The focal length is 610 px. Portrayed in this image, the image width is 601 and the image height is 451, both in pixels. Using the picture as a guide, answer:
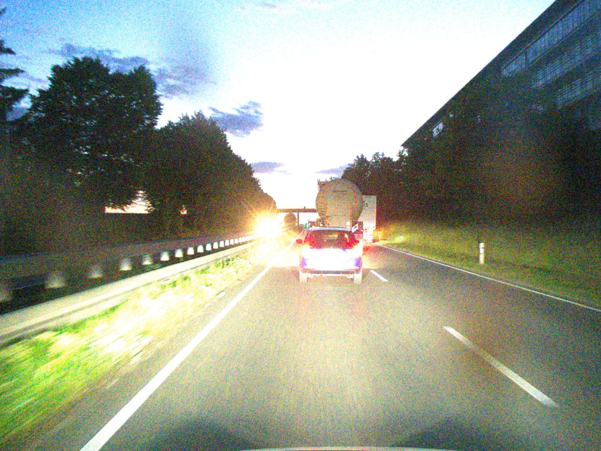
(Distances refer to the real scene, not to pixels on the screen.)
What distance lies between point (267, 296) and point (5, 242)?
24.8 metres

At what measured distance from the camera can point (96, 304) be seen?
24.4ft

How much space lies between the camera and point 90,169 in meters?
46.1

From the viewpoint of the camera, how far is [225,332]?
8.74 meters

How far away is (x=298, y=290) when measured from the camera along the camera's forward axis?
14.3 m

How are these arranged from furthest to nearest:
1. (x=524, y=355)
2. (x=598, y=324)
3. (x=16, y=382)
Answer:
(x=598, y=324) → (x=524, y=355) → (x=16, y=382)

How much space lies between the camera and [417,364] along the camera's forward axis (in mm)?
6768

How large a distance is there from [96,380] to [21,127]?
41.3m

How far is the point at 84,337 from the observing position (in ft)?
20.7

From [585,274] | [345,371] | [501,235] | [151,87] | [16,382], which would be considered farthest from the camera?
[151,87]

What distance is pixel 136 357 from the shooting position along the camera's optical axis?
21.9ft

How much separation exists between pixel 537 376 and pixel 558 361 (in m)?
0.86

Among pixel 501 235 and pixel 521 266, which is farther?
pixel 501 235

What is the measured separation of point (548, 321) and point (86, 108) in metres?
40.6

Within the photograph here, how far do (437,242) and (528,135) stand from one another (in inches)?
471

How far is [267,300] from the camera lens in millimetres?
12234

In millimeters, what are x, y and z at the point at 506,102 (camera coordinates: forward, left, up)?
(49711, -17117, 9757)

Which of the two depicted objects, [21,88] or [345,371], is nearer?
[345,371]

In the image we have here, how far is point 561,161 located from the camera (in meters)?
41.6

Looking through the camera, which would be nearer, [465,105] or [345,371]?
[345,371]

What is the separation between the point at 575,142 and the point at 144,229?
41.7 metres

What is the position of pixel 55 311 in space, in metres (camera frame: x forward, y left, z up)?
(6.15, 2.45, -0.82)

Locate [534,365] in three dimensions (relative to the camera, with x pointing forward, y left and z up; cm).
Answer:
(670, -262, -149)
